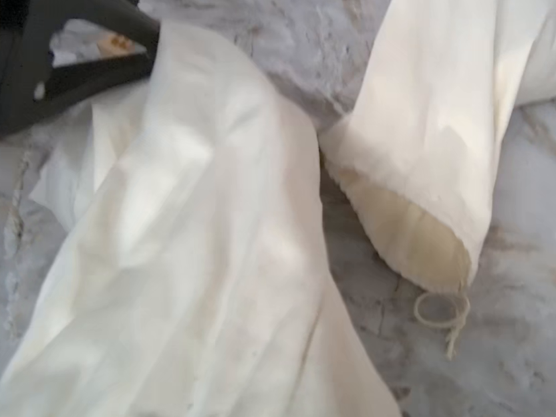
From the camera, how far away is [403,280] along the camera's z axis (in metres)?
0.299

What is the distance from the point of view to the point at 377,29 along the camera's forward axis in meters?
0.422

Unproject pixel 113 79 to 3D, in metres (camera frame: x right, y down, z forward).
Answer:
(-0.069, -0.053, 0.215)

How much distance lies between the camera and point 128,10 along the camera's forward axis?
7.64 inches

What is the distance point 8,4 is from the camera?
162mm

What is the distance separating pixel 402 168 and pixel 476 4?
13.1 cm

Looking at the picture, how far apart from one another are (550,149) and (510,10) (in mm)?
121

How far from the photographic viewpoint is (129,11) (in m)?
0.194

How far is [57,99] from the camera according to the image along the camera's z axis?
0.198 metres

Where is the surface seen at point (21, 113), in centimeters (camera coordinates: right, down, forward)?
(-9.2, -3.4, 19.0)

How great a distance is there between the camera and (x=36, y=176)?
1.140 ft

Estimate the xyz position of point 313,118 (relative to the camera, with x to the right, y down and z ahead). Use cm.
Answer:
(3.2, -6.9, 36.7)

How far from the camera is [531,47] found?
0.954 ft

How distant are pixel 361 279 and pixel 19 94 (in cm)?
20.6

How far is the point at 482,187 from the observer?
27.5cm

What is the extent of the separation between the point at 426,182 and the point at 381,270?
6.5 cm

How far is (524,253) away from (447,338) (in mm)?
89
